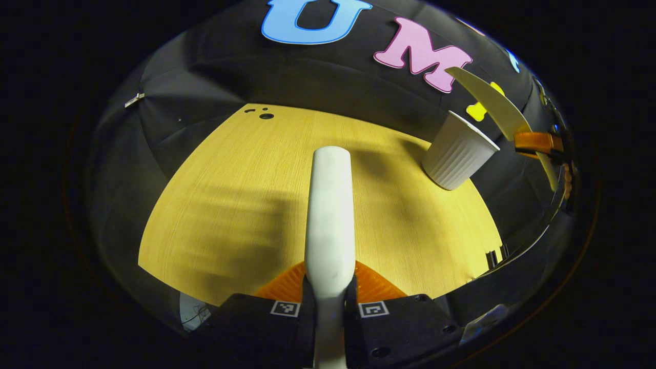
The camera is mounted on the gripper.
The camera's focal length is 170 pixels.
Q1. In the actual world, the point at (329, 183) is how far from the point at (395, 237)?
1: 235mm
2: 148mm
A1. 1: 235mm

Q2. Which is closer to where the photo was taken from, the point at (425, 190) or the point at (329, 183)?
1: the point at (425, 190)
2: the point at (329, 183)
A2. 2: the point at (329, 183)

Q3. How far back from the lens is the point at (277, 104)?
1: 359mm
2: 559mm
A3. 2: 559mm

Q4. Find the distance between the point at (320, 114) and the point at (277, 104).
1: 181mm
2: 120mm
3: 80mm
A4. 1: 181mm

Q5. What distance is there between the point at (425, 190) and the point at (228, 239)?
1: 190mm
2: 486mm
3: 304mm
A5. 2: 486mm

Q6. Which of the point at (395, 237) or the point at (241, 237) is the shorter distance from the camera?
1: the point at (395, 237)
2: the point at (241, 237)
A6. 2: the point at (241, 237)

Q7. Which one is closer up, the point at (228, 239) or the point at (320, 114)?
1: the point at (320, 114)
2: the point at (228, 239)
A7. 2: the point at (228, 239)

